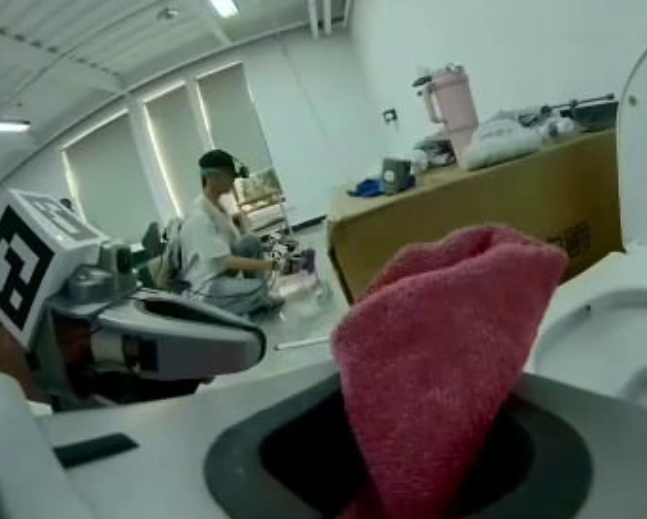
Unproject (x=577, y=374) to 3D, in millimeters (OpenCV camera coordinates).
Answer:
(420, 219, 359)

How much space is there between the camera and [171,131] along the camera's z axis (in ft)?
12.663

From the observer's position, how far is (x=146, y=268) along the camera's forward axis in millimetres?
3043

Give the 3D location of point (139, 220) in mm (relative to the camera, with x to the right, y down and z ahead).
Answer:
(-2808, -509, 4166)

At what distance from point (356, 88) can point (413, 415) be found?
4043mm

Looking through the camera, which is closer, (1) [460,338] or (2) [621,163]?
(1) [460,338]

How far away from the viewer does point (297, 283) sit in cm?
217.7

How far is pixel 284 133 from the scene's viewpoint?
3.703 metres

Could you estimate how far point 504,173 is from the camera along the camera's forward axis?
17.31 inches

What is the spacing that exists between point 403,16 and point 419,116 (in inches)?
29.51

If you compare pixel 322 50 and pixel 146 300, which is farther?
pixel 322 50

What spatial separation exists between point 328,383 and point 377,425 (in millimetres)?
19

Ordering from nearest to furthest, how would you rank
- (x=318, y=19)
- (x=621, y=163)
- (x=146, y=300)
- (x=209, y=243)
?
(x=146, y=300) → (x=621, y=163) → (x=209, y=243) → (x=318, y=19)

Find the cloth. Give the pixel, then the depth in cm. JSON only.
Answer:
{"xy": [441, 351], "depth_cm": 6.9}

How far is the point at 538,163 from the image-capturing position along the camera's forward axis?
42.9cm

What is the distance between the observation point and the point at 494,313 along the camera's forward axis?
6.7cm

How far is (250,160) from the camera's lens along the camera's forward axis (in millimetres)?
3920

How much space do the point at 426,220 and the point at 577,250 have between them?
39.1 centimetres
